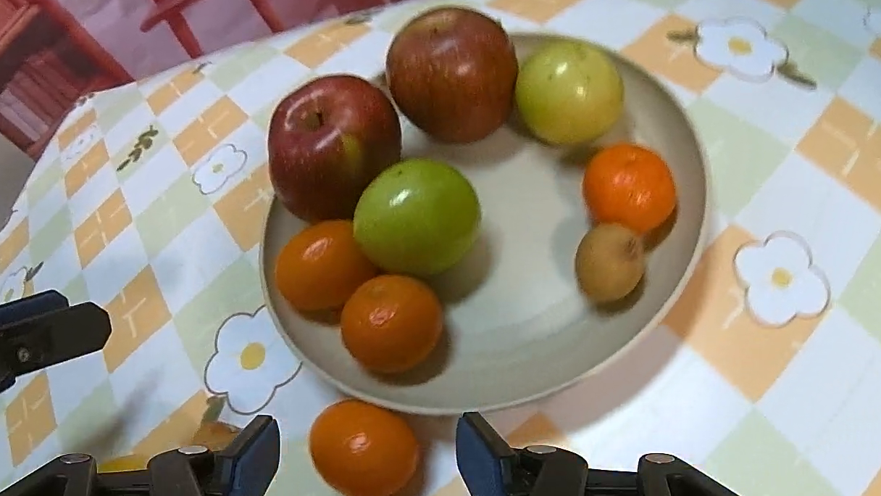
- From the camera's view, which side of the small brown fruit at pixel (608, 263) should you push, left or right, to slide it away from the loose orange at pixel (364, 448)?
Options: left | right
- left
- If a tool sweeps the loose orange at pixel (364, 448) rightward in the camera image, does the loose orange at pixel (364, 448) get closer to the small brown fruit at pixel (608, 263)?
Options: no | yes
- yes
